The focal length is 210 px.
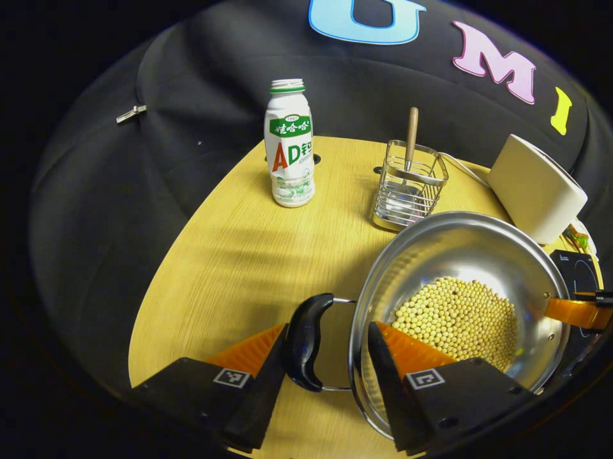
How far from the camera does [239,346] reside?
0.328ft

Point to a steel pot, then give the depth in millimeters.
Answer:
[467, 255], 186 millimeters

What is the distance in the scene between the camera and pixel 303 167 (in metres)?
0.24

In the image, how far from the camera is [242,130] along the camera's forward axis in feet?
1.71

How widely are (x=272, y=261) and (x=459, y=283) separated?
22.2cm

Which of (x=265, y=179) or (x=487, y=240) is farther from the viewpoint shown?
(x=265, y=179)

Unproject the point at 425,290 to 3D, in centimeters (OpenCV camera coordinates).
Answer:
(12.7, 7.5, 18.4)

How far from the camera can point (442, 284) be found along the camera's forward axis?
0.19m

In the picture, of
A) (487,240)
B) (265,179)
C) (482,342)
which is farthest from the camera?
(265,179)

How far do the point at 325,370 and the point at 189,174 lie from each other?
26.07 inches

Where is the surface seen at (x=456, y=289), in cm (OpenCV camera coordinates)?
(17.0, 8.0, 18.0)

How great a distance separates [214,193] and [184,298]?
7.87 inches

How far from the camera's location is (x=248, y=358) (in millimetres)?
88

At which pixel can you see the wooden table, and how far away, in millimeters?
(231, 255), 228 millimeters

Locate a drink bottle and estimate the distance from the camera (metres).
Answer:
(289, 146), 0.209 metres

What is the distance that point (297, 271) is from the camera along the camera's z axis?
21.4 centimetres

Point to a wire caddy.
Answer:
[409, 189]

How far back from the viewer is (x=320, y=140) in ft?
1.56

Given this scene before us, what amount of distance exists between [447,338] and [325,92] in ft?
2.05

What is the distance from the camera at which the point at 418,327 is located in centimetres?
15.5

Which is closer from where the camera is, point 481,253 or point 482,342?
point 482,342
